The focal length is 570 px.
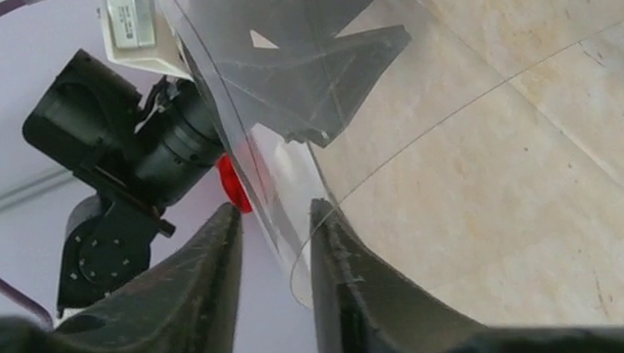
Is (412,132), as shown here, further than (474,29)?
Yes

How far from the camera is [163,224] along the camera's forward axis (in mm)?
381

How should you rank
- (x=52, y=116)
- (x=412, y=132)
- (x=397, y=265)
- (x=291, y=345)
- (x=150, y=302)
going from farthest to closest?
(x=291, y=345)
(x=397, y=265)
(x=412, y=132)
(x=52, y=116)
(x=150, y=302)

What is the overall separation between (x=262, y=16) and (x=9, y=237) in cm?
85.2

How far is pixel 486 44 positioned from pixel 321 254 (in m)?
0.238

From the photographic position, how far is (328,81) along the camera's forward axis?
0.332 m

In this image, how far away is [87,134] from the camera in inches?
14.26

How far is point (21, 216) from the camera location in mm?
1026

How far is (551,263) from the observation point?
347 millimetres

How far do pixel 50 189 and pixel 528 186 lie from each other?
37.31 inches

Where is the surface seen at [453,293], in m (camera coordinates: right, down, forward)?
(0.121, 0.100, 0.497)

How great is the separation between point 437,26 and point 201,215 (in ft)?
2.570

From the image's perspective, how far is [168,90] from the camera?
365 millimetres

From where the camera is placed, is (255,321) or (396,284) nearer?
(396,284)

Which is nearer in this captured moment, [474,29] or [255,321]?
[474,29]

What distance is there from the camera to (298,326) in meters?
0.977

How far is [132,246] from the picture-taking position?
37.5cm

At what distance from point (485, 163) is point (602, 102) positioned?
4.43 inches

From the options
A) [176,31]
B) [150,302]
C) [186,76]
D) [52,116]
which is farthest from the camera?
[52,116]

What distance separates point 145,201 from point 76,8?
20.21 inches

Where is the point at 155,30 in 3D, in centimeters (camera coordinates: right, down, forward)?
(-8.5, -7.9, 29.8)

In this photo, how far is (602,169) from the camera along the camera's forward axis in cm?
27.5

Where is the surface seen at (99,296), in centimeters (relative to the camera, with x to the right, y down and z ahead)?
(-14.1, 7.9, 37.5)
